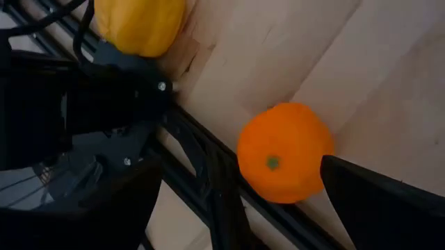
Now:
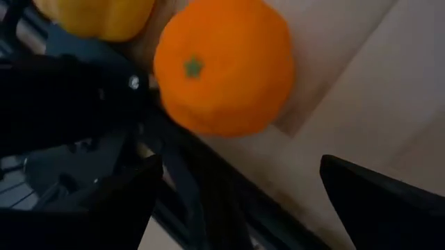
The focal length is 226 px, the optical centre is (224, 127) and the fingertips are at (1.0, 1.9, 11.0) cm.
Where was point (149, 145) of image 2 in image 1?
[169, 132]
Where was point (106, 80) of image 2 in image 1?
[140, 84]
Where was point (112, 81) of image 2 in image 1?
[145, 84]
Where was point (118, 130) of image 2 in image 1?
[146, 121]
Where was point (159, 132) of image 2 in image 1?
[177, 123]
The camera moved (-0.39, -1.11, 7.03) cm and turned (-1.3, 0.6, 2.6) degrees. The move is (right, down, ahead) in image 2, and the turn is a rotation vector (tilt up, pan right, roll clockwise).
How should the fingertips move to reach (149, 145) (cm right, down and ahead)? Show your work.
Match in image 1: (169, 132)
Lens distortion: small
Corrected for the turn = (169, 132) rotated by (1.3, -0.6, -2.6) degrees = (167, 129)
Shift in x = 167 - 149 = 18 px
Pixels from centre = 167 - 224 = -57 px
Depth = (focal length * move right - pixels from centre * move ahead) / shift = (226 * (-0.39) - (-57) * 7.03) / 18 = (-88.14 - (-400.71)) / 18 = 312.57 / 18 = 17.4 cm
Right of the camera = (x - centre x) * depth / focal length = (149 - 224) * 17.4 / 226 = -5.8 cm
Down from the camera = (y - centre y) * depth / focal length = (145 - 127) * 17.4 / 226 = 1.4 cm
Offset = (right, down, depth) - fingertips = (-5.8, 1.4, 17.4) - (1.0, 1.9, 11.0) = (-6.8, -0.5, 6.4) cm
Between the fingers? no
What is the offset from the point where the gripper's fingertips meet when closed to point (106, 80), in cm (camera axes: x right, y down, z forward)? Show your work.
Match in image 1: (140, 84)
Lens distortion: small
Corrected for the turn = (140, 84) rotated by (1.3, -0.6, -2.6) degrees = (135, 82)
Shift in x = 135 - 106 = 29 px
Pixels from centre = 135 - 224 = -89 px
Depth = (focal length * move right - pixels from centre * move ahead) / shift = (226 * (-0.39) - (-89) * 7.03) / 29 = (-88.14 - (-625.67)) / 29 = 537.53 / 29 = 18.5 cm
Right of the camera = (x - centre x) * depth / focal length = (106 - 224) * 18.5 / 226 = -9.7 cm
Down from the camera = (y - centre y) * depth / focal length = (80 - 127) * 18.5 / 226 = -3.8 cm
Offset = (right, down, depth) - fingertips = (-9.7, -3.8, 18.5) - (1.0, 1.9, 11.0) = (-10.7, -5.7, 7.5) cm
Between the fingers? no
